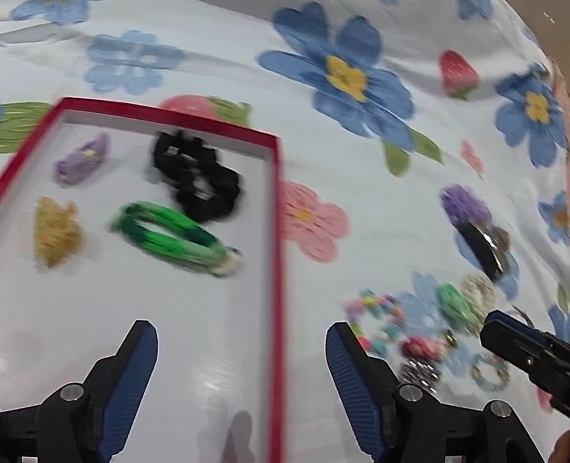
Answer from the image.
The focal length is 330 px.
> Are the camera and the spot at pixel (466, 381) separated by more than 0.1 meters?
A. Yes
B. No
A. Yes
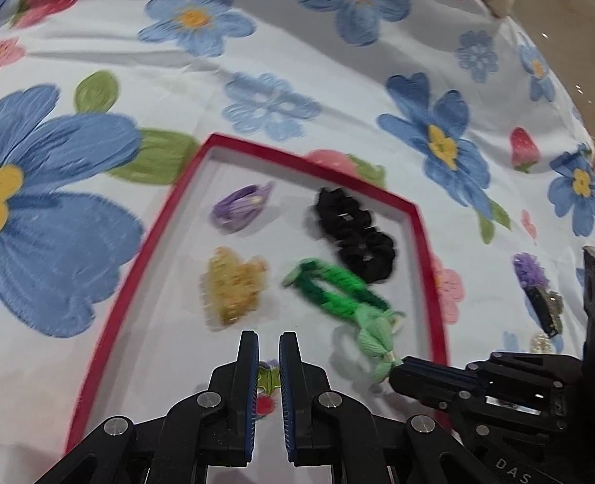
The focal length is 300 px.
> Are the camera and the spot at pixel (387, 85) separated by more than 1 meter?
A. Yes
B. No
B. No
